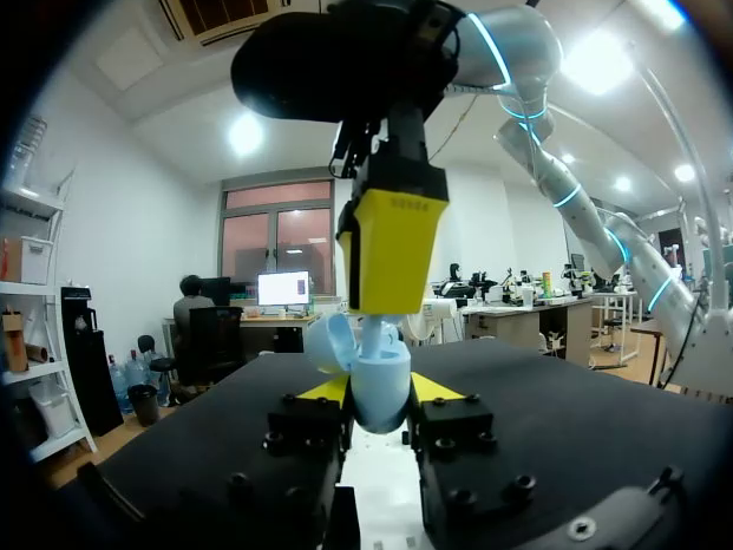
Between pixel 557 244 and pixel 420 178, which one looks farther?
pixel 557 244

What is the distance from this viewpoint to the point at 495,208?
2.77 metres

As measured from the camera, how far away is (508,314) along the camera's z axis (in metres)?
1.32

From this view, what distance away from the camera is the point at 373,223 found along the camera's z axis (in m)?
0.07

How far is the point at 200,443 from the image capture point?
18.0 centimetres

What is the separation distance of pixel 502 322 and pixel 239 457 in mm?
1541

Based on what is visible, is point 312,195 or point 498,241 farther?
point 312,195

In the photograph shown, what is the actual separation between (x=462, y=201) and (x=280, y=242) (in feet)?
7.51

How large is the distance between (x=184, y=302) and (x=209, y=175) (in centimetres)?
189.8

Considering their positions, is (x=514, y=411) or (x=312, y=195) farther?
(x=312, y=195)

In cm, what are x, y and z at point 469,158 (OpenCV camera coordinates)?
(124.1, -144.2, 262.6)

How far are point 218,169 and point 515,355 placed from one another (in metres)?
3.31

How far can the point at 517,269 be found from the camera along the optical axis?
2.73m

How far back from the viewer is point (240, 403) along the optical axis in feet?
1.01

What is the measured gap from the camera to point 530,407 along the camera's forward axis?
0.745ft

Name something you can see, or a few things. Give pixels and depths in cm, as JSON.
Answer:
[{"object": "light blue earbud case", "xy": [378, 391], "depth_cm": 8.3}]

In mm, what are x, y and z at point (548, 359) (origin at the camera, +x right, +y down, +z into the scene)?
(364, 169, 380)

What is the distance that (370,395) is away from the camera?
0.08 metres
